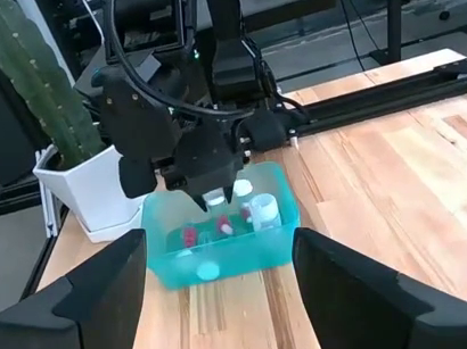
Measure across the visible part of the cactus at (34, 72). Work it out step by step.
Actual size ≈ 6.4 cm
Opposite edges: (13, 86), (56, 59)
Size in the image = sqrt((56 - 13)^2 + (86 - 59)^2) = 51 px
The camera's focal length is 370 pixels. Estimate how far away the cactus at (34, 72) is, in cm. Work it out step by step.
Depth = focal length * actual size / size in the image = 370 * 6.4 / 51 = 46.4 cm
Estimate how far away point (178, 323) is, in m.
0.40
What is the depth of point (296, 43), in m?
3.27
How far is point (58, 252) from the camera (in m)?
0.57
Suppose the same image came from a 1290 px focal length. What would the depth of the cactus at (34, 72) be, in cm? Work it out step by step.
Depth = focal length * actual size / size in the image = 1290 * 6.4 / 51 = 161.9 cm
